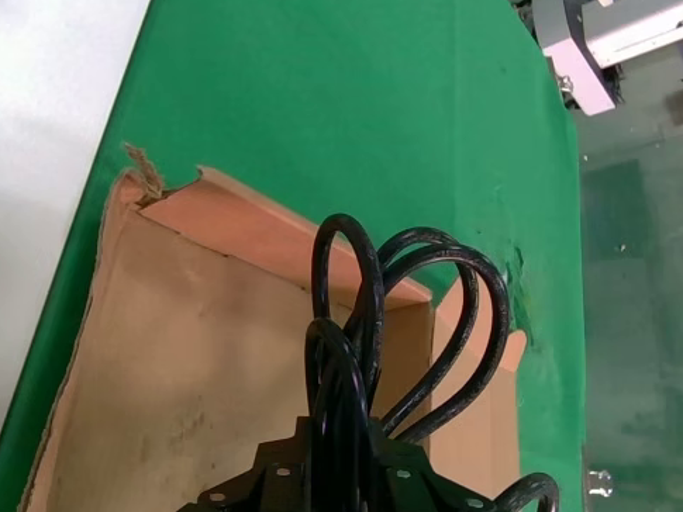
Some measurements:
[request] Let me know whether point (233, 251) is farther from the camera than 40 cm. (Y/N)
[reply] N.
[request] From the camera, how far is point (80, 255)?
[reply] 22.9 cm.
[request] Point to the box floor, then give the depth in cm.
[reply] (178, 380), 25.0 cm
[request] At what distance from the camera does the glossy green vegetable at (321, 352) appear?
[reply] Not in view.
